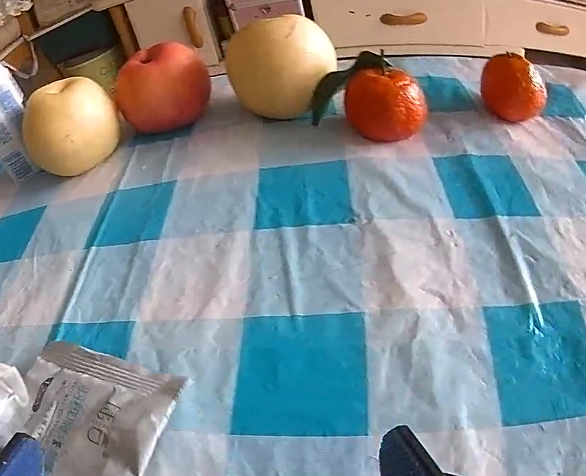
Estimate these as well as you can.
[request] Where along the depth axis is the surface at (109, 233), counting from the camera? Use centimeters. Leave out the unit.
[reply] 24.9
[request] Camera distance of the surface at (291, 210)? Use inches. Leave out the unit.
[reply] 9.4
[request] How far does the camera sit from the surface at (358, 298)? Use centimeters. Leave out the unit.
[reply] 19.1
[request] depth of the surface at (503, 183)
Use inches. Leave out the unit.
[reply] 9.2
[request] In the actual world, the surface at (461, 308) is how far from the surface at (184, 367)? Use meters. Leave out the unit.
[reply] 0.129
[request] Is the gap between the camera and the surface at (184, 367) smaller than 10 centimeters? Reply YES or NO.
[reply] NO
